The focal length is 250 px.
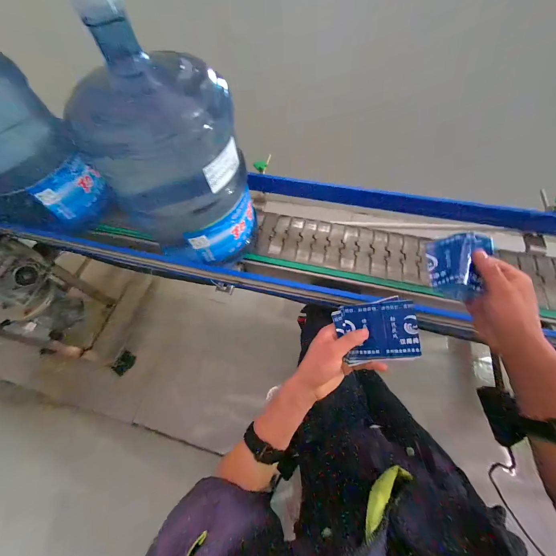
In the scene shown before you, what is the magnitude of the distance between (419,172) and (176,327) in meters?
1.49

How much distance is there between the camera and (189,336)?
58.89 inches

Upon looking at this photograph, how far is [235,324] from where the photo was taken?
1565 mm

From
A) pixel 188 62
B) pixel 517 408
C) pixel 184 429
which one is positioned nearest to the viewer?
pixel 517 408

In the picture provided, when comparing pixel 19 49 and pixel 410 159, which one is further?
pixel 410 159

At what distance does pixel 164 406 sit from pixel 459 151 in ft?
5.92

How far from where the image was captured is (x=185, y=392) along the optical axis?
4.664 ft

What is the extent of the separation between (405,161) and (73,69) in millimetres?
1205

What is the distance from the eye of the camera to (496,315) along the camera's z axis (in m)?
0.32

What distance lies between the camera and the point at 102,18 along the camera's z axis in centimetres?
30.7

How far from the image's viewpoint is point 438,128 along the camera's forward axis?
934 millimetres

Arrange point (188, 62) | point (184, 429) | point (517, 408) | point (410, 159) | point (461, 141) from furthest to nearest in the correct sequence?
point (184, 429)
point (410, 159)
point (461, 141)
point (188, 62)
point (517, 408)

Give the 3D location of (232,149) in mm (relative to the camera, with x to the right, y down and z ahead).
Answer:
(-83, -232, 442)

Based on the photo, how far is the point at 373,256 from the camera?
0.64m

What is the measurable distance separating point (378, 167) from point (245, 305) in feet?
3.50

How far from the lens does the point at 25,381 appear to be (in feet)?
3.81

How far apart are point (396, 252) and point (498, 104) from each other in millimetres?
633

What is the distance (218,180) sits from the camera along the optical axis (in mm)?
431

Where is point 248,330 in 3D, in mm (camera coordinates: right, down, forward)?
(-191, 335, 1566)

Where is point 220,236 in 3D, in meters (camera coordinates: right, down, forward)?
(-0.128, -0.093, 0.543)

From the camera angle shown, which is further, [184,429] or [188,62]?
[184,429]

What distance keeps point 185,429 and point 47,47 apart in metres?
1.59

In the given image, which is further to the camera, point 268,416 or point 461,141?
point 461,141
